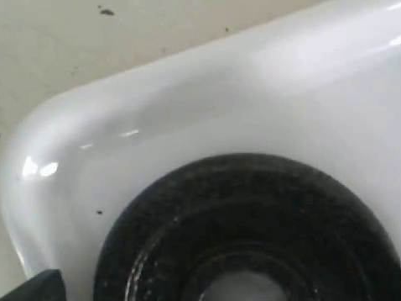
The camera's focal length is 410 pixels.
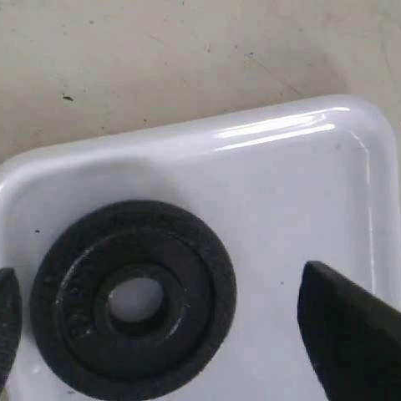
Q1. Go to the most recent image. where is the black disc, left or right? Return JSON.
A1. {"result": "left"}

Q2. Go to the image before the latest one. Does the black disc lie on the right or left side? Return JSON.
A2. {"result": "right"}

